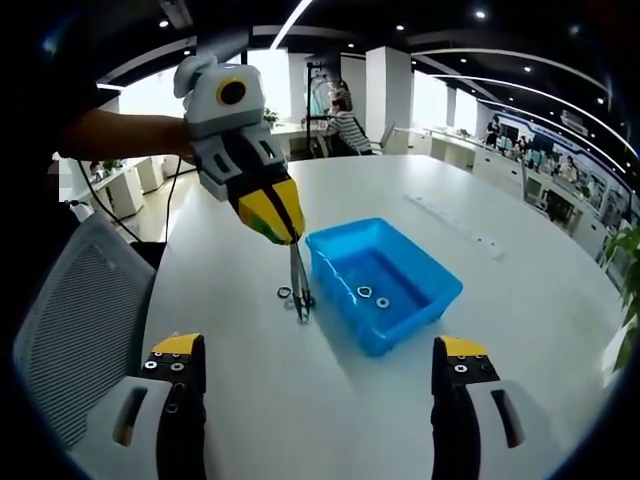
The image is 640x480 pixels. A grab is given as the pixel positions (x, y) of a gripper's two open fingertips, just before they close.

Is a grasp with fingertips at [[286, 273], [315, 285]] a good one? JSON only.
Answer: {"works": true}

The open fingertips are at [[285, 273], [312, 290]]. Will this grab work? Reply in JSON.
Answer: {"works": true}

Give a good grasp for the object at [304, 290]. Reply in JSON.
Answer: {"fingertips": [[275, 297], [318, 264]]}

